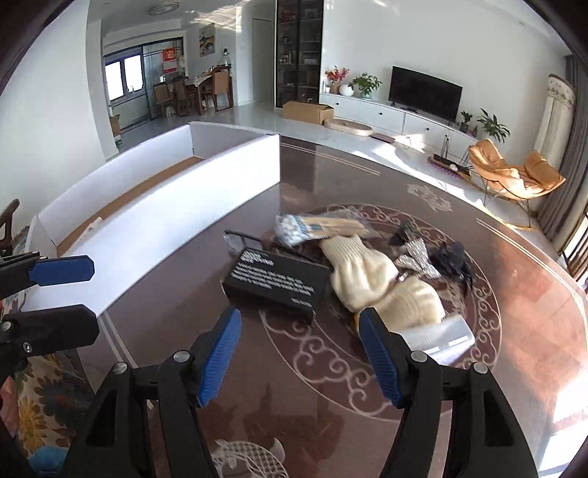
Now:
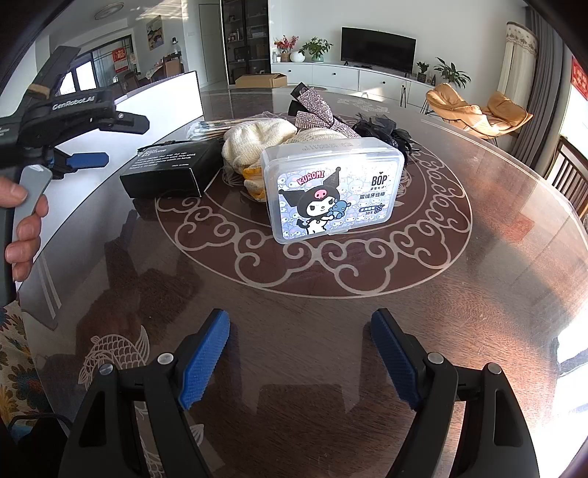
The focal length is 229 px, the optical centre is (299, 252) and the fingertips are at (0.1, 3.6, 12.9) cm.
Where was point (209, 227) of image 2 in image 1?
[324, 361]
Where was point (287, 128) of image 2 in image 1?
[391, 272]
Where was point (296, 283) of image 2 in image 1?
[389, 411]
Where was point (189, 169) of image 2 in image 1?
[312, 312]
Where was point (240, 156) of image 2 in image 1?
[354, 300]
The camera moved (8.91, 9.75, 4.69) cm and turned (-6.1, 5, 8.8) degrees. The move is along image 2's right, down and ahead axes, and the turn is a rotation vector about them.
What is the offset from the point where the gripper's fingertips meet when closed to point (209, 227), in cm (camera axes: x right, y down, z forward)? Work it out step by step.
Same point in image 1: (324, 361)
Lens distortion: too large to triangulate
Depth ≈ 16.4 cm
Right of the camera ≈ -6.8 cm
Down from the camera ≈ -1.9 cm
Offset = (right, down, depth) - fingertips = (-6.8, -1.9, 16.4) - (0.1, 3.6, 12.9) = (-6.9, -5.5, 3.5) cm
Between the fingers? no
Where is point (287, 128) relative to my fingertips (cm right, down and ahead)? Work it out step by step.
Same point in image 1: (391, 272)
Lens distortion: too large to triangulate
Depth ≈ 19.0 cm
Right of the camera ≈ -1.1 cm
Down from the camera ≈ -11.5 cm
Offset = (right, down, depth) - fingertips = (-1.1, -11.5, 19.0) - (0.1, 3.6, 12.9) = (-1.2, -15.1, 6.1) cm
Between the fingers? no
